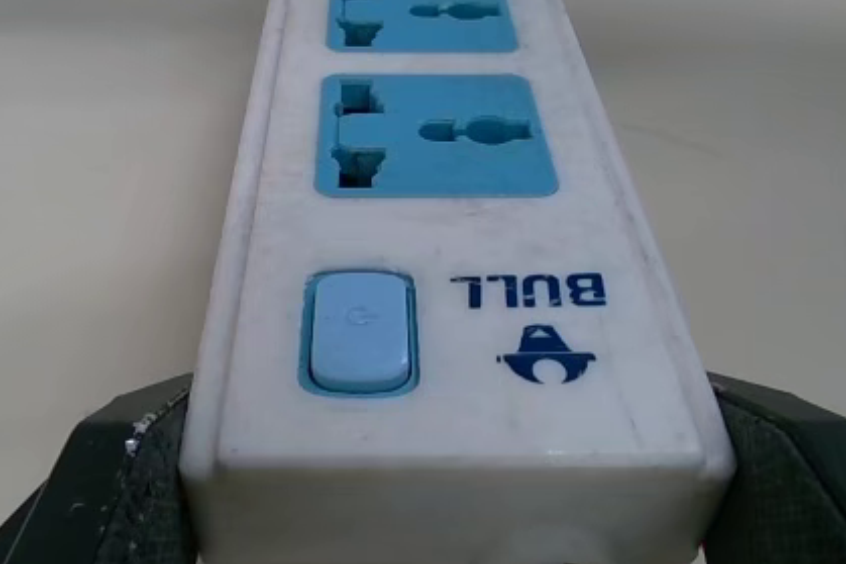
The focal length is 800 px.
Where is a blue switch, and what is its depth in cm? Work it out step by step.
Location: (358, 330)
Opposite edges: (301, 333), (414, 333)
Size in pixels = 414 - 301 = 113 px
Physical size ≈ 1.2 cm
Distance = focal length * physical size / size in pixels = 800 * 1.2 / 113 = 8.5 cm
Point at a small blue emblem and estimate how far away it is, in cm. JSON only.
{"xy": [542, 350], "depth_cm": 8.6}
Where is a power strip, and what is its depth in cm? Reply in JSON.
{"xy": [449, 235], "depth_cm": 10.0}
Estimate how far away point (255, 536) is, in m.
0.083
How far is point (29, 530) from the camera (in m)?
0.065
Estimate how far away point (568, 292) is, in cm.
9.2
